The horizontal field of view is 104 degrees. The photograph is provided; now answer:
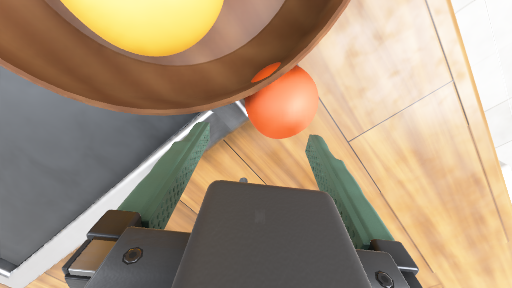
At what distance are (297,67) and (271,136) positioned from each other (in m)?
0.066

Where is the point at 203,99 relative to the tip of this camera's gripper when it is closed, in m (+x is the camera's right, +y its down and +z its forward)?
(-0.052, -0.036, 0.022)

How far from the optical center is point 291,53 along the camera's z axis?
0.181 metres

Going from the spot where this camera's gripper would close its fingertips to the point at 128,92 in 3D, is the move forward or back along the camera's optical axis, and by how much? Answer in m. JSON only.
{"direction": "forward", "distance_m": 0.027}

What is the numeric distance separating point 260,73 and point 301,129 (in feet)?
0.209

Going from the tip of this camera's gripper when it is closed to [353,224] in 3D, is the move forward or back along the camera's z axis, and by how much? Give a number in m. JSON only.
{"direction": "back", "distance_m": 0.083}

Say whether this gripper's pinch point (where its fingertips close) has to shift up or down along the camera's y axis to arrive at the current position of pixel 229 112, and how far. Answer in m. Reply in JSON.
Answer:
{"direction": "up", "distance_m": 0.033}

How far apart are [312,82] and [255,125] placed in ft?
0.209

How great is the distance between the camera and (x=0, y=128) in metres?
0.290

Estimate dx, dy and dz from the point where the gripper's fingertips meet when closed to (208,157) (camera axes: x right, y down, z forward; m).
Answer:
(-0.075, 0.026, 0.141)

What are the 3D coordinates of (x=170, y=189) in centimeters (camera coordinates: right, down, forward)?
(-3.9, 2.1, 9.3)

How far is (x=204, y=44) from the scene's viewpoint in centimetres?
20.7

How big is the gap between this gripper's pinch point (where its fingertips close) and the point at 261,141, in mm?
126

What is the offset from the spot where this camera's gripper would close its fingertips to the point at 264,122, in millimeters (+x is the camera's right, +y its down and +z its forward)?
(5, -14, 11)

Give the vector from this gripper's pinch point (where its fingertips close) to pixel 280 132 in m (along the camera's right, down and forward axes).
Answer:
(0.020, -0.005, 0.014)

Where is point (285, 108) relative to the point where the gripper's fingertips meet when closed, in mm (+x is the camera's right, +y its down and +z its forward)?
(22, -24, -2)

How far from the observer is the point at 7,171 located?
0.326 m

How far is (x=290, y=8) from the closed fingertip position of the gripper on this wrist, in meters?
0.132

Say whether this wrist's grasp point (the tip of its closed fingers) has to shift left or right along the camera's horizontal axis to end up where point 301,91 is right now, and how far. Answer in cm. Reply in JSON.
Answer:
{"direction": "right", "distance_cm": 3.5}

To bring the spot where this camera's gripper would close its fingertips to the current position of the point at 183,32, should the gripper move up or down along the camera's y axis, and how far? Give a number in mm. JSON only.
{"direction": "up", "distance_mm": 55}
